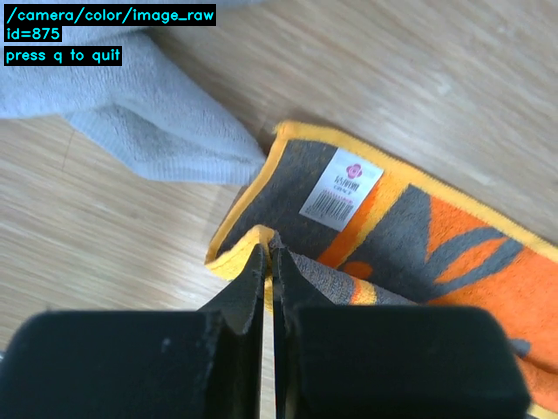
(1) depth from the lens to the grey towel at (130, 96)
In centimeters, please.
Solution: Roughly 14.9 centimeters.
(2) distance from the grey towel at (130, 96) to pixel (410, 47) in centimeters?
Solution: Roughly 13.1 centimeters.
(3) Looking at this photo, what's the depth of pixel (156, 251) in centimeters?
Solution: Roughly 24.1 centimeters.
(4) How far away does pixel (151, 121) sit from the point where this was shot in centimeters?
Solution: Roughly 16.6 centimeters.
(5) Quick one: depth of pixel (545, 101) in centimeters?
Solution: Roughly 17.1 centimeters.
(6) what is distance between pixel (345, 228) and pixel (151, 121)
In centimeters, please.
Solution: Roughly 12.8 centimeters.
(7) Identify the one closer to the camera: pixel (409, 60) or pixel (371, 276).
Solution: Pixel (409, 60).
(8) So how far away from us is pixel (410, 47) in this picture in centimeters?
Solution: Roughly 16.1 centimeters.
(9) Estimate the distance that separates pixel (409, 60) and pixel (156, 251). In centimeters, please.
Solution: Roughly 19.6 centimeters.
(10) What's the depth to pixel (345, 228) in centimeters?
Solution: Roughly 21.6 centimeters.
